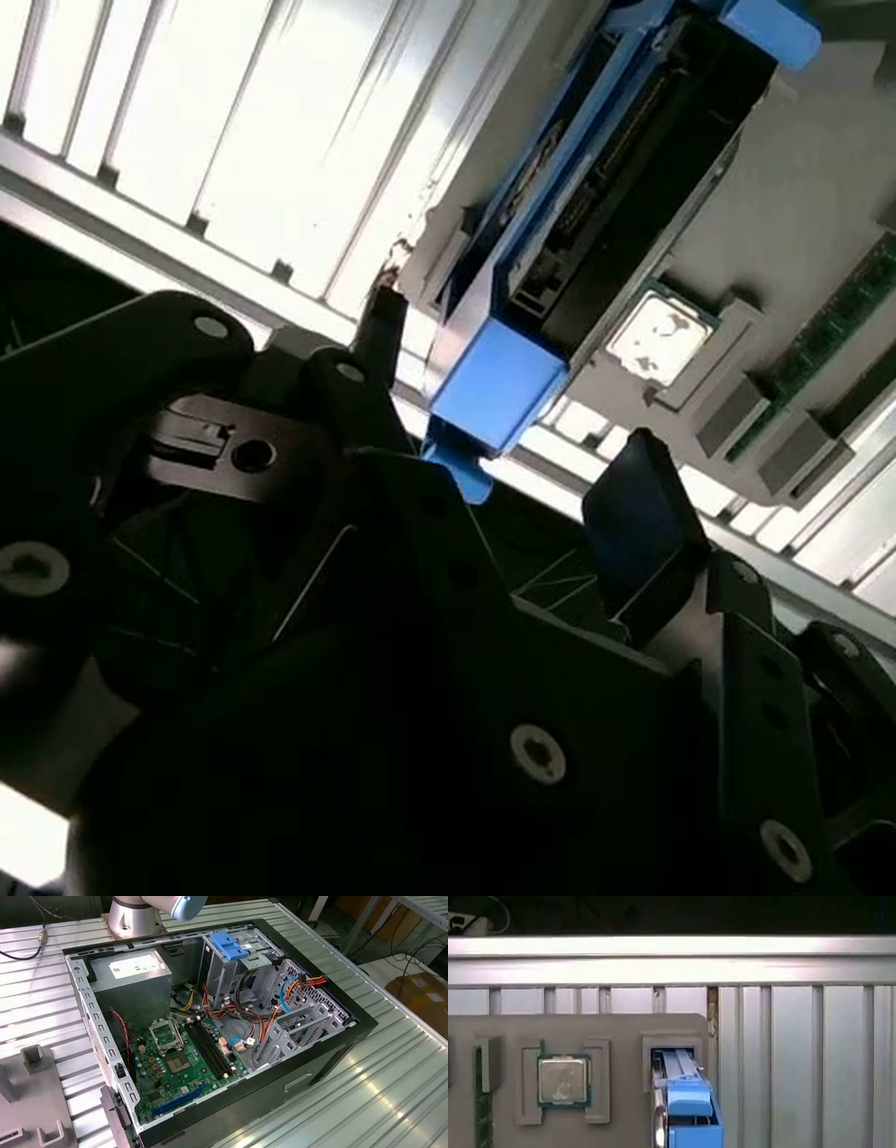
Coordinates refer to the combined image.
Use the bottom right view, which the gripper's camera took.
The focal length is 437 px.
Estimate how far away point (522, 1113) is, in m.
0.298
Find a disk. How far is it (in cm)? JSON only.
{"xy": [692, 1145], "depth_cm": 16.3}
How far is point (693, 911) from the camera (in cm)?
114.0
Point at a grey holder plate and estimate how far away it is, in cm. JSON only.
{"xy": [466, 1033], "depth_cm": 30.2}
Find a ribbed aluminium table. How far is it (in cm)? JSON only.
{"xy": [874, 1088], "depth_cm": 33.0}
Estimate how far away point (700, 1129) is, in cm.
16.3
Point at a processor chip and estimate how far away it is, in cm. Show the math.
Position in the image: (563, 1082)
Opposite edges: (537, 1080), (589, 1080)
Size in the image = 589 - 537 = 52 px
True size ≈ 3.5 cm
Depth = focal length × true size / size in the image = 437 × 3.5 / 52 = 29.4 cm
